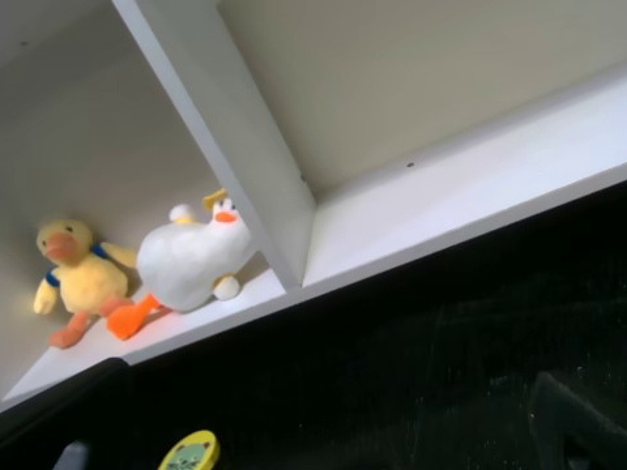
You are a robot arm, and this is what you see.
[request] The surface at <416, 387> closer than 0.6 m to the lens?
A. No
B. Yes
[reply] B. Yes
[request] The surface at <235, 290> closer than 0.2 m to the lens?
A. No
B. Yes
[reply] A. No
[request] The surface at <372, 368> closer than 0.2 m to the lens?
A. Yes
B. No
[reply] B. No
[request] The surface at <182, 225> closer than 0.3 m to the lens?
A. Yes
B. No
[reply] B. No
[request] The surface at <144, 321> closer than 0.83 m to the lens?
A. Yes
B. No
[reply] A. Yes
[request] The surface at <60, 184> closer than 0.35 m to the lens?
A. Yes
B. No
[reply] B. No
